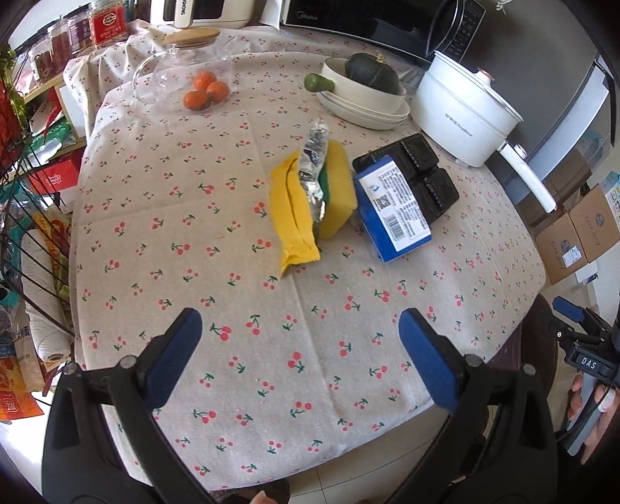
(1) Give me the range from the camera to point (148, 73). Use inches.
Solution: 11.8in
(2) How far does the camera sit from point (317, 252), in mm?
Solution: 174mm
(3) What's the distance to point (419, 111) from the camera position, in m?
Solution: 0.382m
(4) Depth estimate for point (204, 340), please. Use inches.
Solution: 6.7in
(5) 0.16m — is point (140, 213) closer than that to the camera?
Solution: No
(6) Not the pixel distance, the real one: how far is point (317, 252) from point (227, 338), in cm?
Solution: 10.0cm
